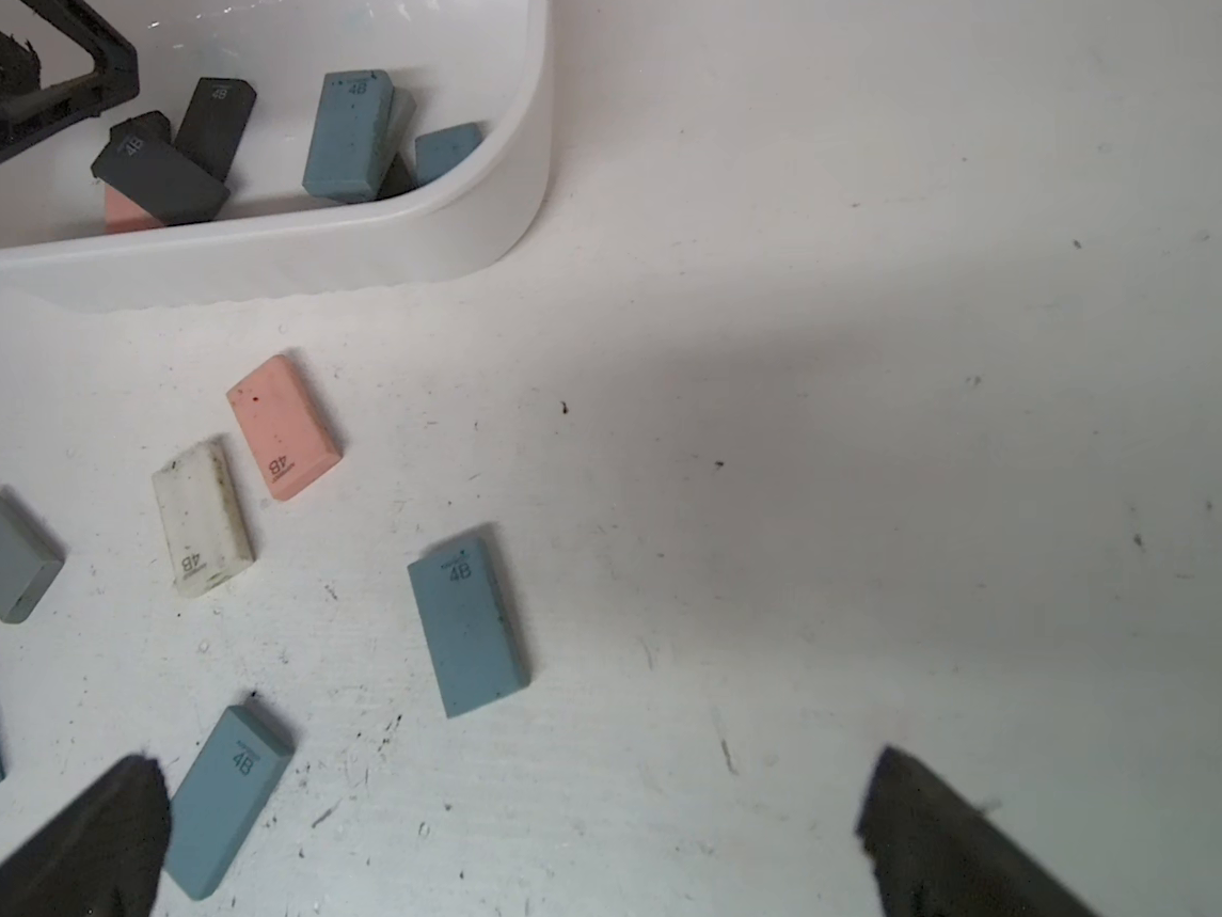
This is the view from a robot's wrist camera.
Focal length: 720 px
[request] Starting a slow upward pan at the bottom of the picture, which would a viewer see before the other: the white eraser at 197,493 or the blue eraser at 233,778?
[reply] The blue eraser
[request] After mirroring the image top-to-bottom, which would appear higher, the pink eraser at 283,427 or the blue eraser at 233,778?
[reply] The blue eraser
